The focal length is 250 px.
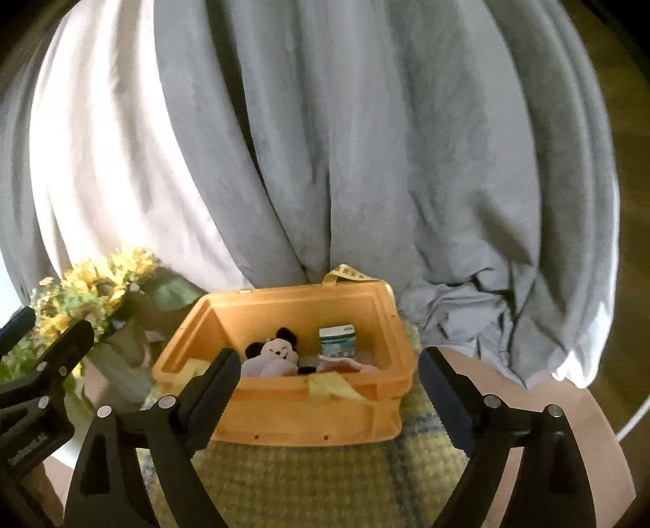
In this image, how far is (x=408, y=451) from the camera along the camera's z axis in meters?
0.251

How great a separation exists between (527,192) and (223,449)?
20.58 inches

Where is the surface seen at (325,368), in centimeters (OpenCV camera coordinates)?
(-0.5, 12.2, 32.7)

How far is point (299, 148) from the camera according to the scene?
295 mm

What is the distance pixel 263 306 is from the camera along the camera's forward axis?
1.226 ft

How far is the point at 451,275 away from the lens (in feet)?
1.345

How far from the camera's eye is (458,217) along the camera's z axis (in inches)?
12.46

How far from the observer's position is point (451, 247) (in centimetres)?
36.1

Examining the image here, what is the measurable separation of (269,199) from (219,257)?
0.183 metres

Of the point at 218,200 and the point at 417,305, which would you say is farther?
the point at 417,305

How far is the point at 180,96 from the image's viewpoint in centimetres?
24.6

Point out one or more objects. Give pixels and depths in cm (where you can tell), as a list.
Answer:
- yellow ribbon [332,387]: 19.9 cm
- mouse plush toy [276,351]
- orange bin [301,418]: 25.4 cm

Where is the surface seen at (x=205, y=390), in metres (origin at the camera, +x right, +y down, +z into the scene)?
(-0.043, 0.039, 0.073)

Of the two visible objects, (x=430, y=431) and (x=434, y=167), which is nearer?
(x=430, y=431)

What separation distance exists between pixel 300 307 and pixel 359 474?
0.826 feet

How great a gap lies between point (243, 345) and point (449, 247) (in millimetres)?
380

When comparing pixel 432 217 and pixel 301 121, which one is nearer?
pixel 301 121

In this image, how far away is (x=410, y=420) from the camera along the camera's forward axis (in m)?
0.293
